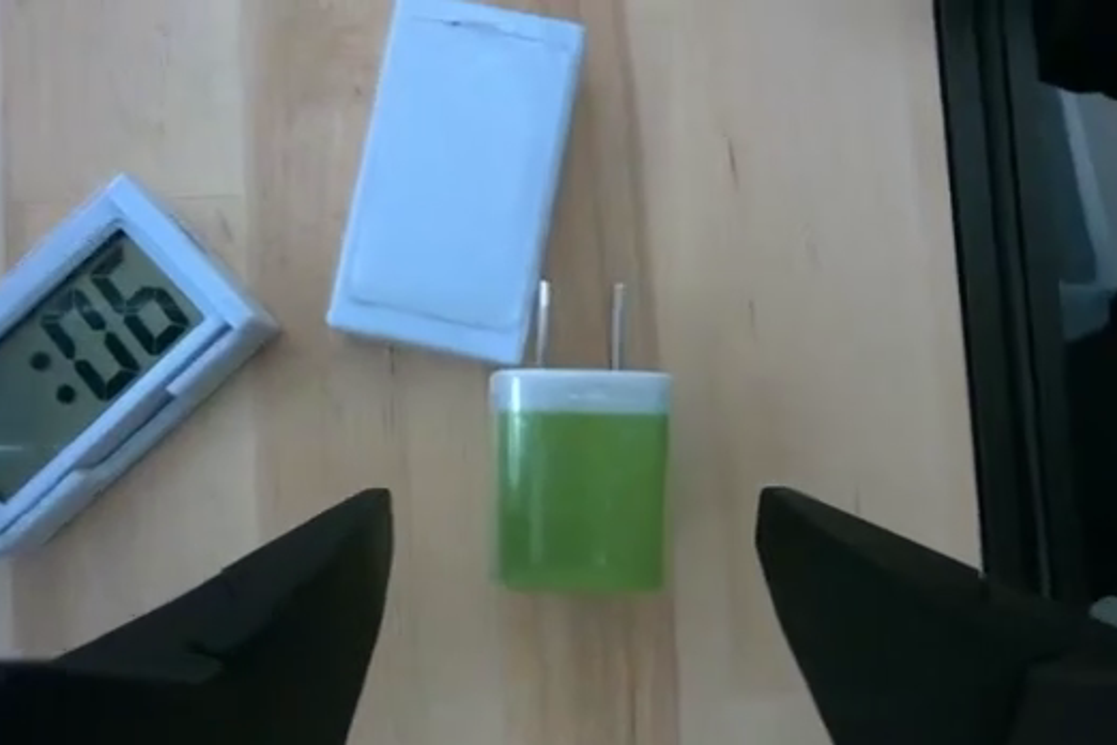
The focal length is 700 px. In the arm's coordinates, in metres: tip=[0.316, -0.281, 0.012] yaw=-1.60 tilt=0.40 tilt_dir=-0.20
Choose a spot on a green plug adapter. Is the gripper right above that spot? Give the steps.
Green plug adapter: pixel (576, 476)
Spot straight below the gripper: (581, 512)
Error right in the image ≈ -0.002 m
Error up in the image ≈ 0.007 m
Image right, in the arm's axes = (cos(yaw), sin(yaw)) = (cos(-1.60), sin(-1.60)) = (-0.029, -1.000)
Image up, in the arm's axes = (-sin(yaw), cos(yaw)) = (1.000, -0.029)
Move = error right × image right + error up × image up = -0.002 × (-0.029, -1.000) + 0.007 × (1.000, -0.029) = (0.007, 0.002) m
Target = tip + move = (0.316, -0.281) + (0.007, 0.002) = (0.323, -0.279) m
Length of the move = √(0.007² + 0.002²) = 0.007 m
Lined up (within 0.02 m)? 0.007 < 0.02, so yes
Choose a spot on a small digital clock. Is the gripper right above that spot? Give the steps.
Small digital clock: pixel (52, 365)
Spot straight below the gripper: (581, 512)
Error right in the image ≈ -0.089 m
Error up in the image ≈ 0.024 m
Image right, in the arm's axes = (cos(yaw), sin(yaw)) = (cos(-1.60), sin(-1.60)) = (-0.029, -1.000)
Image up, in the arm's axes = (-sin(yaw), cos(yaw)) = (1.000, -0.029)
Move = error right × image right + error up × image up = -0.089 × (-0.029, -1.000) + 0.024 × (1.000, -0.029) = (0.027, 0.088) m
Target = tip + move = (0.316, -0.281) + (0.027, 0.088) = (0.343, -0.193) m
Length of the move = √(0.027² + 0.088²) = 0.092 m
Lined up (within 0.02 m)? 0.092 ≥ 0.02, so no
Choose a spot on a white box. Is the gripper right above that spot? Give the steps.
White box: pixel (458, 172)
Spot straight below the gripper: (581, 512)
Error right in the image ≈ -0.021 m
Error up in the image ≈ 0.056 m
Image right, in the arm's axes = (cos(yaw), sin(yaw)) = (cos(-1.60), sin(-1.60)) = (-0.029, -1.000)
Image up, in the arm's axes = (-sin(yaw), cos(yaw)) = (1.000, -0.029)
Move = error right × image right + error up × image up = -0.021 × (-0.029, -1.000) + 0.056 × (1.000, -0.029) = (0.057, 0.019) m
Target = tip + move = (0.316, -0.281) + (0.057, 0.019) = (0.373, -0.262) m
Length of the move = √(0.057² + 0.019²) = 0.060 m
Lined up (within 0.02 m)? 0.060 ≥ 0.02, so no
